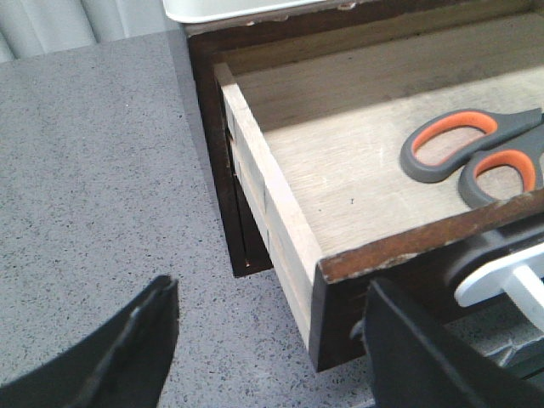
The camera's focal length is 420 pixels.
gap fingertips the white fitting at [501, 275] ... 9.9 cm
gap fingertips the drawer at [280, 221] ... 5.9 cm
gap fingertips the scissors at [476, 153] ... 19.4 cm
